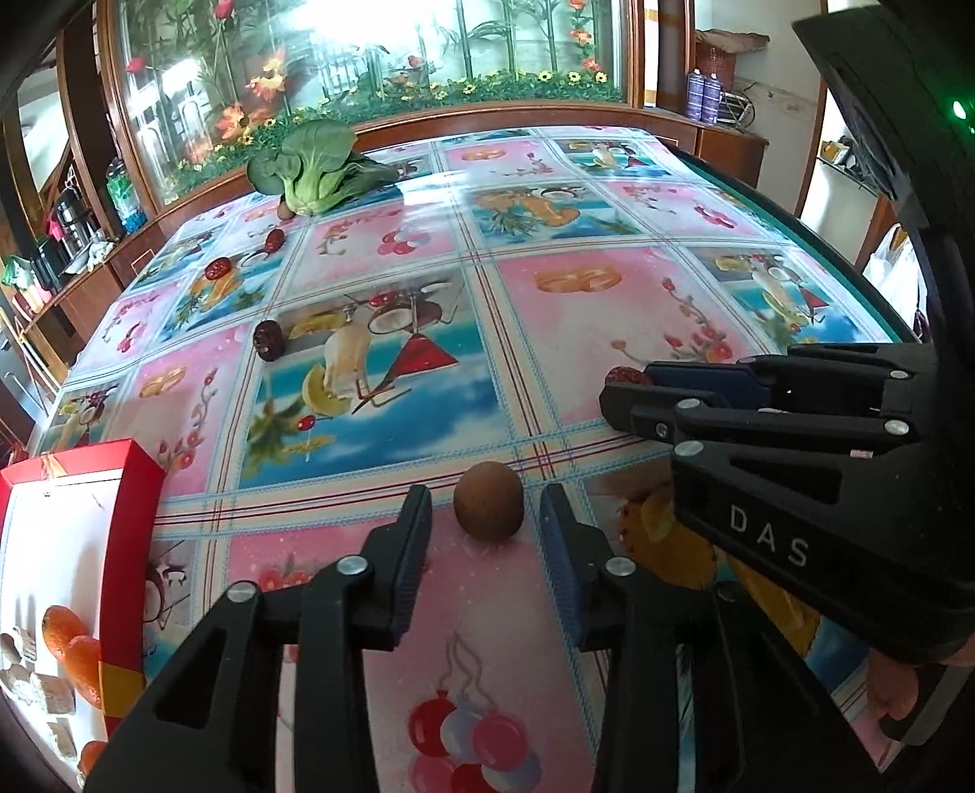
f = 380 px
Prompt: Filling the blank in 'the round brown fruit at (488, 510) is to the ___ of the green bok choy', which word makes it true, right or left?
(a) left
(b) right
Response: b

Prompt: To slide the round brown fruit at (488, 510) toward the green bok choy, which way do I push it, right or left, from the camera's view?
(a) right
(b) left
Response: b

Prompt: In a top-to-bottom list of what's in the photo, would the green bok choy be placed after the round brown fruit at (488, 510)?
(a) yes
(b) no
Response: b

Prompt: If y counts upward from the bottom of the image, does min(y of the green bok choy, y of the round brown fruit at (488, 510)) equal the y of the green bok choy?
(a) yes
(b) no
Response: b

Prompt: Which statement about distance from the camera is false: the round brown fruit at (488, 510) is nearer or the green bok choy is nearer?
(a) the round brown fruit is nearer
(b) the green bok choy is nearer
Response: b

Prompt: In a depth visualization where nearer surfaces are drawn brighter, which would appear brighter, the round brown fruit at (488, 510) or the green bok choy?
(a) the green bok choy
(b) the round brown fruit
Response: b

